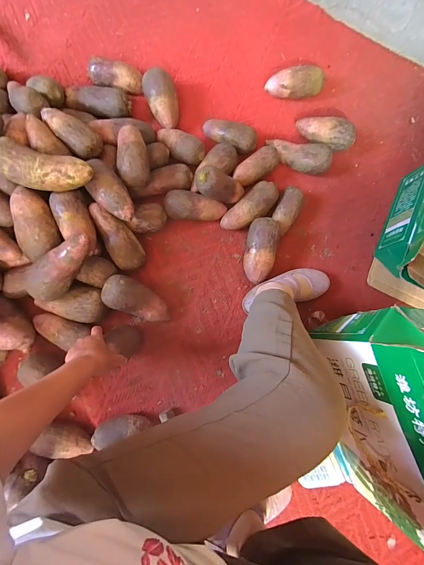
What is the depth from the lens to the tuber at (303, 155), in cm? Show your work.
Edges: (266, 144), (332, 150)
True span across the view: about 18.7 cm
Span in the image = sqrt((332 - 266)^2 + (150 - 144)^2) = 66 px
Focal length: about 280 px
Distance = focal length * true span / span in the image = 280 * 18.7 / 66 = 79.3 cm
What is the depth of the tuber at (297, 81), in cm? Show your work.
Edges: (263, 87), (324, 77)
True span across the view: about 18.0 cm
Span in the image = sqrt((324 - 263)^2 + (87 - 77)^2) = 62 px
Distance = focal length * true span / span in the image = 280 * 18.0 / 62 = 81.3 cm
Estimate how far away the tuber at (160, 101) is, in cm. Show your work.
Edges: (151, 68), (174, 128)
True span across the view: about 17.4 cm
Span in the image = sqrt((174 - 151)^2 + (128 - 68)^2) = 64 px
Distance = focal length * true span / span in the image = 280 * 17.4 / 64 = 76.1 cm
